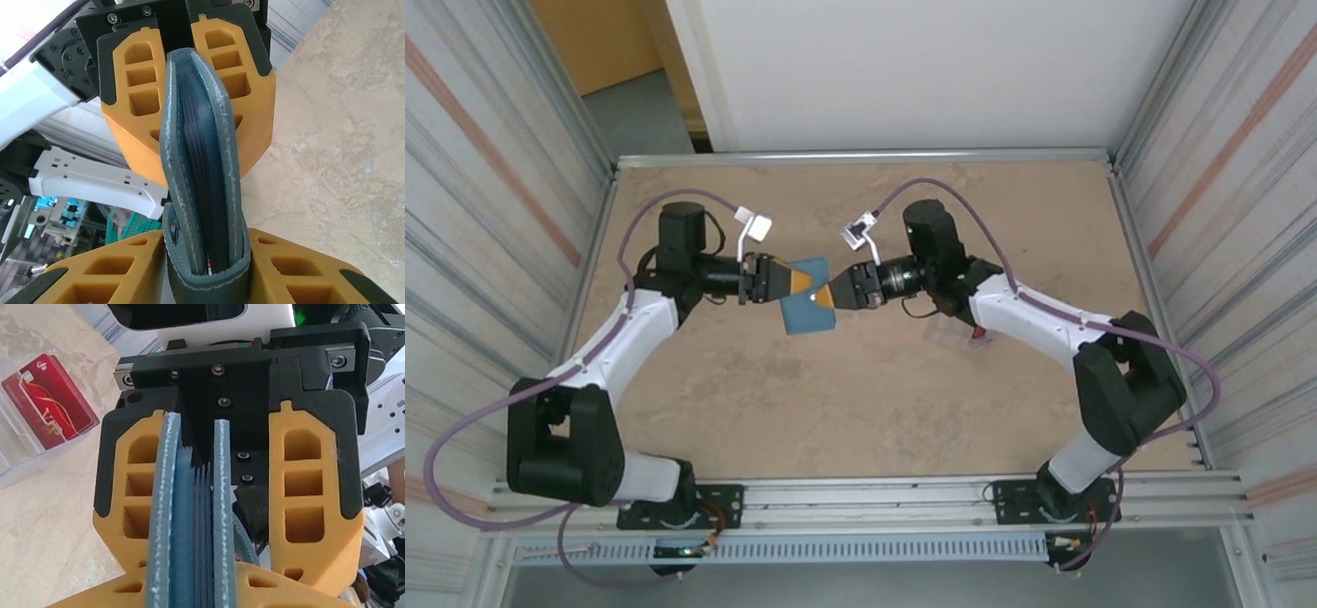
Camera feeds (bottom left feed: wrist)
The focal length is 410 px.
The camera's distance to the spot at (91, 568) comes out to 41 centimetres.
The camera depth at the spot at (45, 466) is 44 centimetres.
Relative to the spot at (192, 562), the spot at (47, 541) is further back by 32 centimetres.
Comparing how far the spot at (183, 497) and the spot at (105, 445) are from the camera, the nearer is the spot at (183, 497).
The estimated depth of the spot at (110, 378) from the camera is 64 centimetres.
